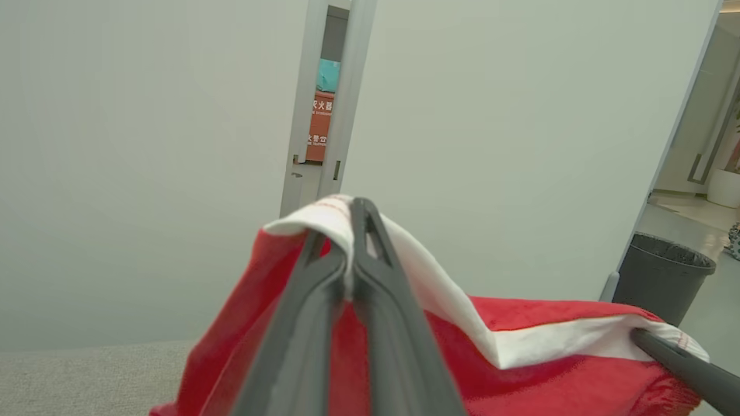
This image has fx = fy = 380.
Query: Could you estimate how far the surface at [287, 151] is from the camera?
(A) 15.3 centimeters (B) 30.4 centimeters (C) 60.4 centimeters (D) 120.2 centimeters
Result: (C)
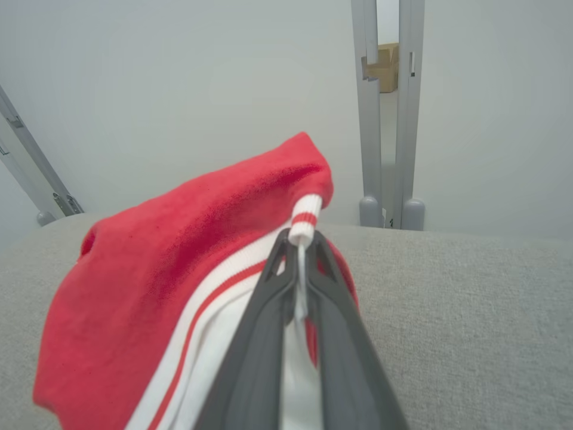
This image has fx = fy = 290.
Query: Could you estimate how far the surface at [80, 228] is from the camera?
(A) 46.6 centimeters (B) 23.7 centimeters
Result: (A)
